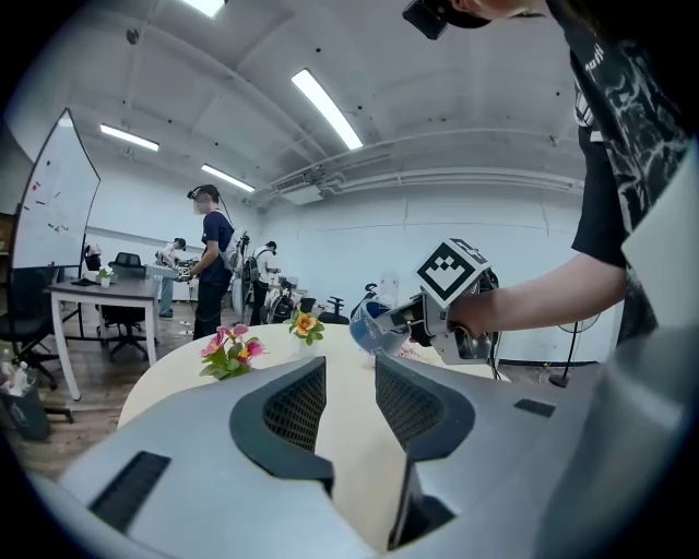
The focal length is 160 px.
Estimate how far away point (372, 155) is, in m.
2.870
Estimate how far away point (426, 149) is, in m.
2.435
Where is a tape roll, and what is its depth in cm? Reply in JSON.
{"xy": [377, 341], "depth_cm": 23.6}
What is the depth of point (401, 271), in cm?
292.6
